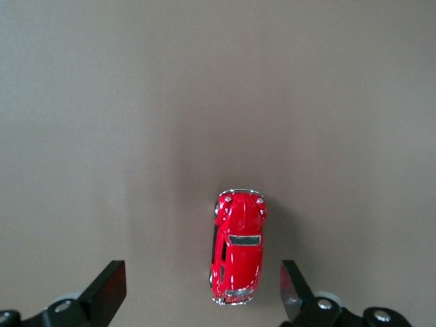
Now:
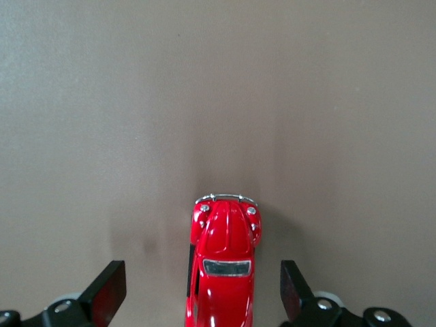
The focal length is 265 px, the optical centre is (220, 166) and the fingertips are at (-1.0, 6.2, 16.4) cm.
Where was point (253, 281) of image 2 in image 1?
[262, 250]
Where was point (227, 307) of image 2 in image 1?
[243, 268]
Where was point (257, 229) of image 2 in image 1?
[264, 214]
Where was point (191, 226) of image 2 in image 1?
[215, 212]
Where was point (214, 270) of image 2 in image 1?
[236, 241]
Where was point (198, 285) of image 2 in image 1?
[225, 252]
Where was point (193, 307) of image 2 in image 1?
[219, 269]
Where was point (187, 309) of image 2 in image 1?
[212, 272]
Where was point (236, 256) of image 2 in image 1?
[251, 232]
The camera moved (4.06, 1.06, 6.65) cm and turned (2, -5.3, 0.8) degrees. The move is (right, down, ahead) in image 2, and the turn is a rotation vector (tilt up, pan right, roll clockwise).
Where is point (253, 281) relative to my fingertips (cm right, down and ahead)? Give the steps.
Match in image 1: (262, 250)
Lens distortion: small
Corrected for the turn = (262, 250) rotated by (-2, 5.3, -0.8) degrees = (290, 261)
Disparity in x = 290 - 253 = 37 px
Pixels from centre = 290 - 220 = 70 px
Depth = (focal length * move right - pixels from centre * move ahead) / disparity = (265 * 4.06 - 70 * 6.65) / 37 = (1075.9 - 465.5) / 37 = 610.4 / 37 = 16.5 cm
Right of the camera = (x - centre x) * depth / focal length = (253 - 220) * 16.5 / 265 = 2.1 cm
Down from the camera = (y - centre y) * depth / focal length = (281 - 166) * 16.5 / 265 = 7.2 cm
Offset = (right, down, depth) - fingertips = (2.1, 7.2, 16.5) - (-1.0, 6.2, 16.4) = (3.1, 1.0, 0.1) cm
Between the fingers? maybe
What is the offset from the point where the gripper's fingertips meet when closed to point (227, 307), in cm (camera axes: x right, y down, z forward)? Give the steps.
Match in image 1: (243, 268)
Lens distortion: small
Corrected for the turn = (243, 268) rotated by (-2, 5.3, -0.8) degrees = (270, 280)
Disparity in x = 270 - 227 = 43 px
Pixels from centre = 270 - 220 = 50 px
Depth = (focal length * move right - pixels from centre * move ahead) / disparity = (265 * 4.06 - 50 * 6.65) / 43 = (1075.9 - 332.5) / 43 = 743.4 / 43 = 17.3 cm
Right of the camera = (x - centre x) * depth / focal length = (227 - 220) * 17.3 / 265 = 0.5 cm
Down from the camera = (y - centre y) * depth / focal length = (307 - 166) * 17.3 / 265 = 9.2 cm
Offset = (right, down, depth) - fingertips = (0.5, 9.2, 17.3) - (-1.0, 6.2, 16.4) = (1.5, 3.0, 0.9) cm
Between the fingers? no
